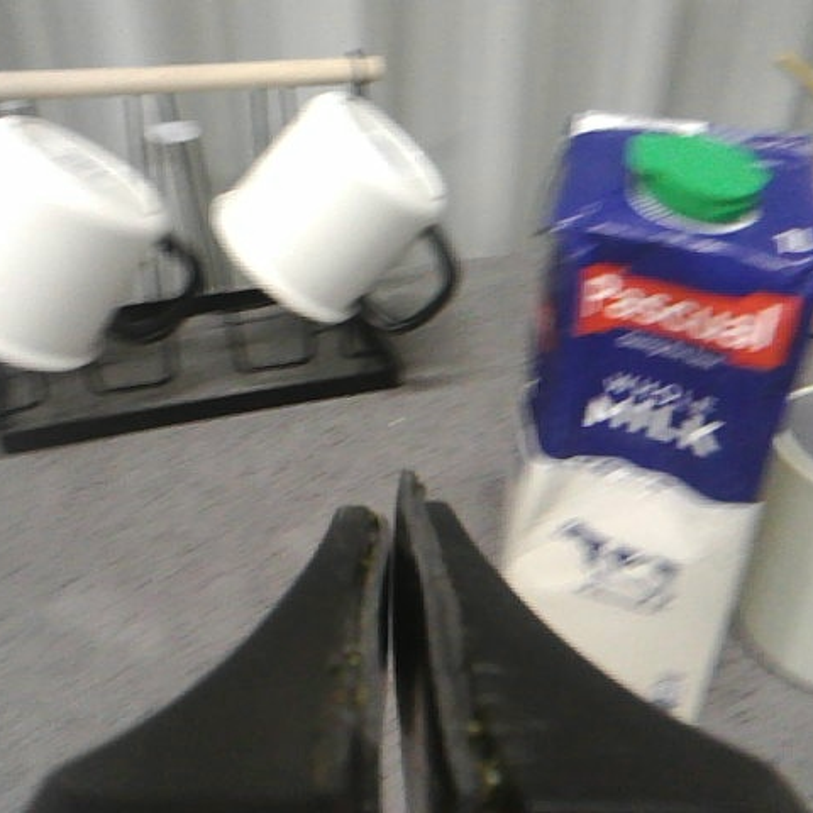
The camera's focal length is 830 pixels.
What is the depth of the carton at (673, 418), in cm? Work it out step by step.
Real size ≈ 7.2 cm
Opposite edges: (527, 395), (775, 434)
Size in the image = sqrt((775 - 527)^2 + (434 - 395)^2) = 251 px
Distance from the camera = focal length * real size / size in the image = 830 * 7.2 / 251 = 23.8 cm
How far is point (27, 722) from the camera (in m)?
0.308
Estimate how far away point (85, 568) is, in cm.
37.2
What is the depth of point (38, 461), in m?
0.435
